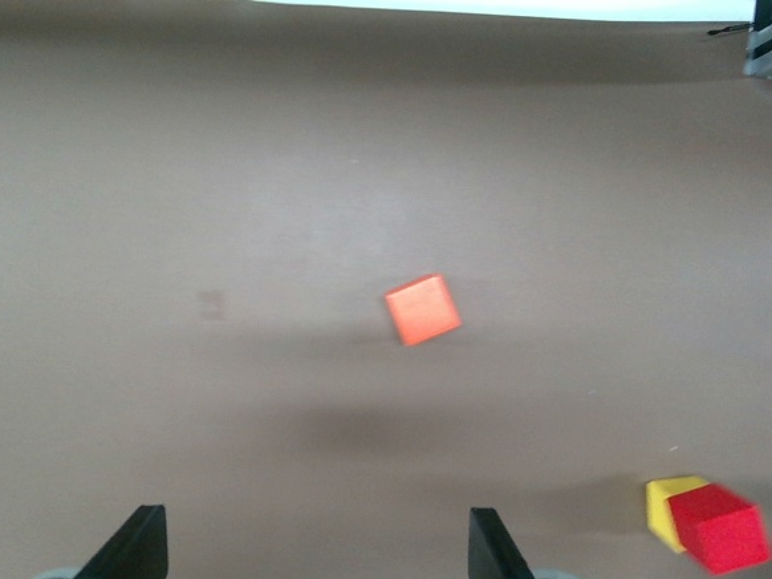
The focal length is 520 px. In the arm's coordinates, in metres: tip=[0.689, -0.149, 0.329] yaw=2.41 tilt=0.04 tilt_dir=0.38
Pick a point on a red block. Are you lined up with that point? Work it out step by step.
Red block: pixel (716, 523)
Where the gripper would land: (347, 345)
Offset right in the image: about 0.306 m
Offset up in the image: about -0.139 m
Image right, in the arm's axes = (cos(yaw), sin(yaw)) = (cos(2.41), sin(2.41)) = (-0.744, 0.668)
Image up, in the arm's axes = (-sin(yaw), cos(yaw)) = (-0.668, -0.744)
Move = offset right * image right + offset up * image up = 0.306 * (-0.744, 0.668) + (-0.139) * (-0.668, -0.744) = (-0.135, 0.308) m
Target = tip + move = (0.689, -0.149) + (-0.135, 0.308) = (0.554, 0.159) m
Length of the move = sqrt((-0.135)^2 + 0.308^2) = 0.336 m
Lined up (within 0.02 m)? 0.336 >= 0.02, so no
